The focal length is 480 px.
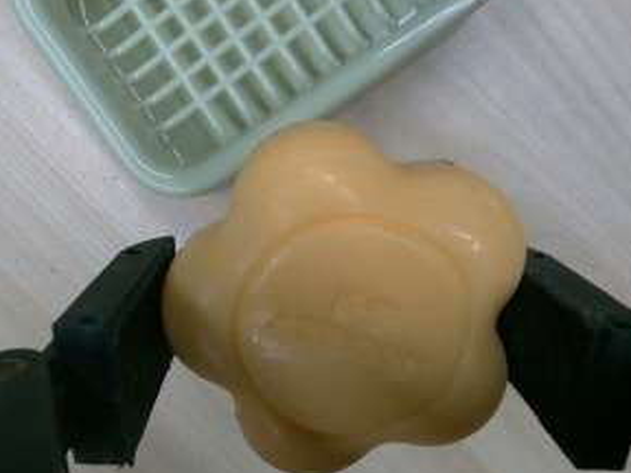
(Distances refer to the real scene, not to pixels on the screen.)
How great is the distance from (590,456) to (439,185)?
0.05 m

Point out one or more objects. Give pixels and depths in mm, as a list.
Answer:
- soap [349, 296]: 72 mm

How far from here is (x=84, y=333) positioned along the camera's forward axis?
64mm

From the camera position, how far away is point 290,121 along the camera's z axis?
0.13m

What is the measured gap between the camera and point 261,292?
71 millimetres

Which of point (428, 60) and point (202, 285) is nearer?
point (202, 285)

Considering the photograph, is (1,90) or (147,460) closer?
(1,90)

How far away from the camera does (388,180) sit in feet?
0.24

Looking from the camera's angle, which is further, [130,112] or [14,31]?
[14,31]

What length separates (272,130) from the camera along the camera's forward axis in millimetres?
126

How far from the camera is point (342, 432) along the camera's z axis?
2.98 inches

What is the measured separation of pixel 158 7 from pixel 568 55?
0.433 feet

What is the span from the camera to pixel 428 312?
0.07 meters

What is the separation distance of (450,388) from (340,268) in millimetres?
27

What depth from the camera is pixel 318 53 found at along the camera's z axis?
0.15 metres

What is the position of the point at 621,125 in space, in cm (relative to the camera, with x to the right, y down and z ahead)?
(10.0, -3.6, 16.2)

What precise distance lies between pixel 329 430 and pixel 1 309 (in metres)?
0.15

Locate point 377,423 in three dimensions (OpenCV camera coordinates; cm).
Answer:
(1.0, 3.0, 7.6)
